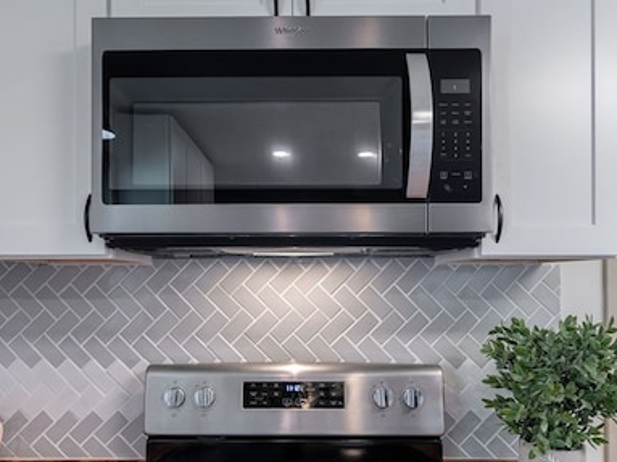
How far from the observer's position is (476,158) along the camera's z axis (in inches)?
38.3

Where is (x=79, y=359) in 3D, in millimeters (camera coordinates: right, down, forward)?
(-627, 355, 1257)

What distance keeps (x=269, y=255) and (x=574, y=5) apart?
0.87m

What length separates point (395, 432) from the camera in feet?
3.81

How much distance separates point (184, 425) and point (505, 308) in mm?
903

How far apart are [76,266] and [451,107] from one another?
103 centimetres

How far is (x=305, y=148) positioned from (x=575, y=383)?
0.73m

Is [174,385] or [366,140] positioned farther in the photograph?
[174,385]

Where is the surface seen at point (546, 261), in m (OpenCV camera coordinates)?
(0.63, 0.09, 1.27)

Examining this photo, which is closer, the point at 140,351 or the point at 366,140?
the point at 366,140

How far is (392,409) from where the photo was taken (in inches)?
46.1

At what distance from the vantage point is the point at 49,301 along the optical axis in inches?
50.3

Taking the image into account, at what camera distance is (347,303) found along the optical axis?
4.23 feet

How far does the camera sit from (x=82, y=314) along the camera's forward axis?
1.27 metres

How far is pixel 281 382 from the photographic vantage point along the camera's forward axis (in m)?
1.18

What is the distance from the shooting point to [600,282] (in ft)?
4.62

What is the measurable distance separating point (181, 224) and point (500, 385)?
0.77 meters

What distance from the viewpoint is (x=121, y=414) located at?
124 centimetres

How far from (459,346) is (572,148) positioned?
1.84ft

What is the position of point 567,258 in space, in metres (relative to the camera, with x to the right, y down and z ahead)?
(0.59, 0.07, 1.11)

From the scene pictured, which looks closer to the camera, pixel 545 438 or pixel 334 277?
pixel 545 438
